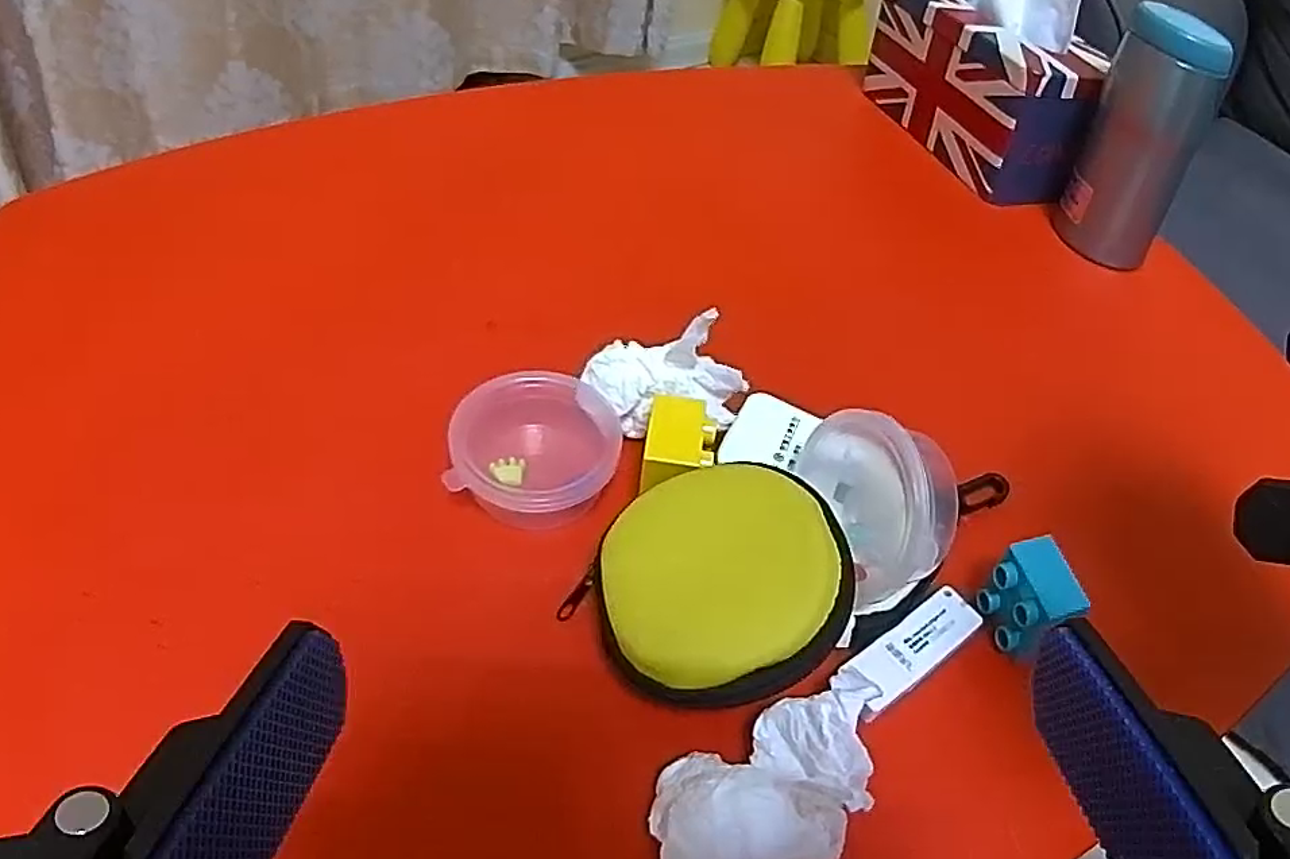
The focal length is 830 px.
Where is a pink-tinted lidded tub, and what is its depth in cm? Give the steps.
Location: (535, 449)
Edges: (445, 445), (622, 445)
Apparent size = 622 - 445 = 177 px
Physical size: about 6.1 cm
Distance from the camera = focal length * physical size / apparent size = 830 * 6.1 / 177 = 28.6 cm
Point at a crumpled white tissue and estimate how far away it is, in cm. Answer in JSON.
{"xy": [754, 794], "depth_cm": 19.6}
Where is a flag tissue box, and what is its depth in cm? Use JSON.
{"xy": [976, 84], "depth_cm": 46.4}
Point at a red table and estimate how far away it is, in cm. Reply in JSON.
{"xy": [248, 300], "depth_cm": 34.7}
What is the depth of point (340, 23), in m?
1.04
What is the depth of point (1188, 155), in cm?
40.1
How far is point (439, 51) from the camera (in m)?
1.15
